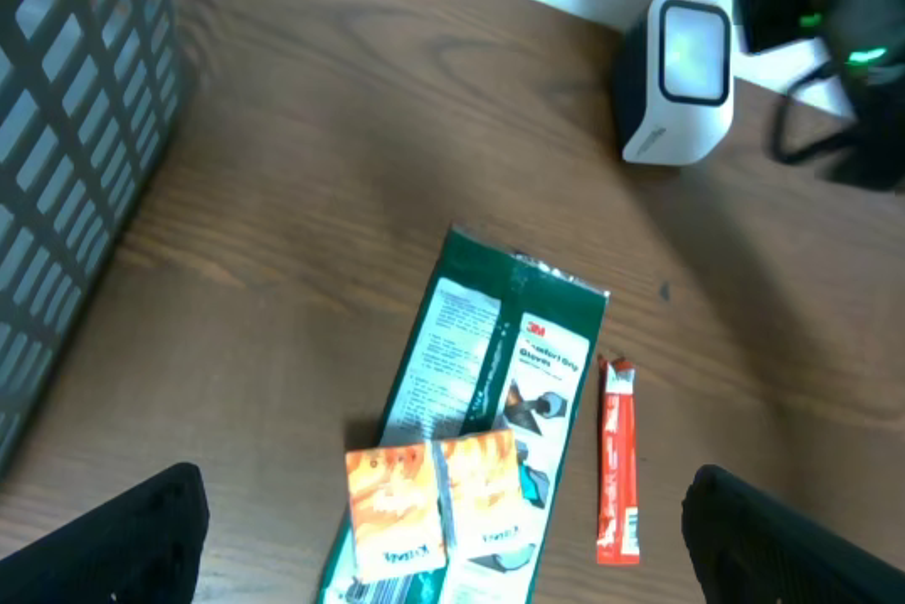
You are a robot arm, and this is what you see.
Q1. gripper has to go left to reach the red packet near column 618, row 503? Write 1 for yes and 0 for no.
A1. 0

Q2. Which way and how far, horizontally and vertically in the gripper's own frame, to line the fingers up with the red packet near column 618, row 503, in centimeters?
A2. 12.9 right and 23.6 down

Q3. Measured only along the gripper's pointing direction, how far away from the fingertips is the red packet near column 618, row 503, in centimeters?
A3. 22.3

